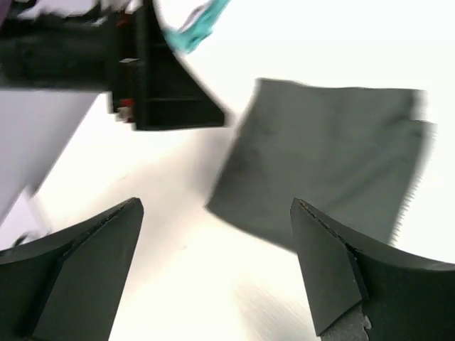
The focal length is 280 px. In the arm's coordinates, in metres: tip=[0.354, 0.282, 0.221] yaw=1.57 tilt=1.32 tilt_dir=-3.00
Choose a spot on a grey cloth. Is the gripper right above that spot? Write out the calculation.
Grey cloth: at (338, 148)
Spot straight below the gripper: (309, 250)
Gap right in the picture: about 0.048 m
Gap up in the picture: about 0.115 m
Picture right, in the arm's axes = (cos(yaw), sin(yaw)) = (cos(1.57), sin(1.57)) = (0.001, 1.000)
Picture up, in the arm's axes = (-sin(yaw), cos(yaw)) = (-1.000, 0.001)
Move = gap right * picture right + gap up * picture up = 0.048 * (0.001, 1.000) + 0.115 * (-1.000, 0.001) = (-0.115, 0.048) m
Target = tip + move = (0.354, 0.282) + (-0.115, 0.048) = (0.239, 0.330) m
Distance to move = sqrt((-0.115)^2 + 0.048^2) = 0.125 m
Lined up (within 0.02 m)? 0.125 >= 0.02, so no
